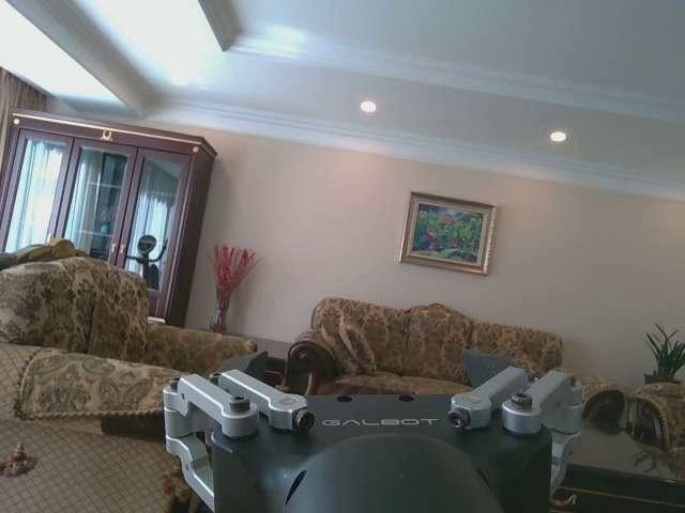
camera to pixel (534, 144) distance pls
3.6 m or so.
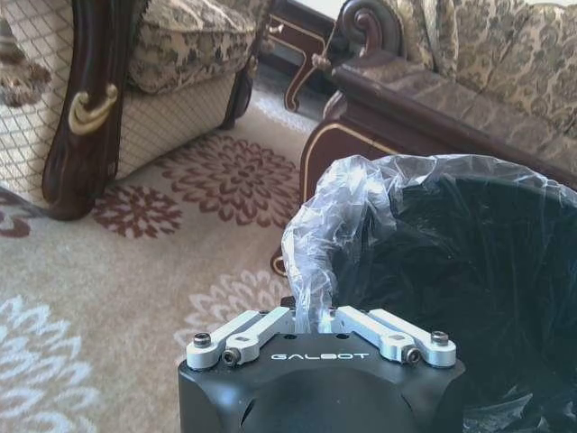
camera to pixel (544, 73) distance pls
2.0 m or so.
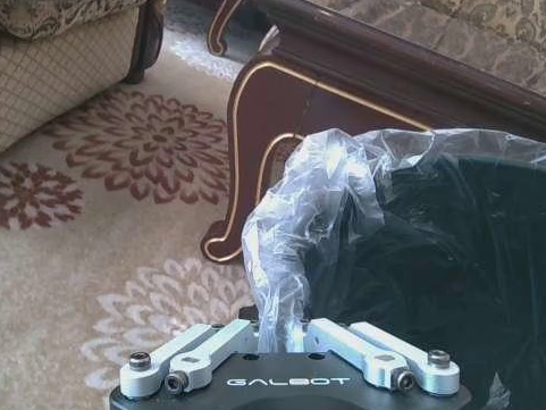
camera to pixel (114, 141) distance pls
1.1 m or so.
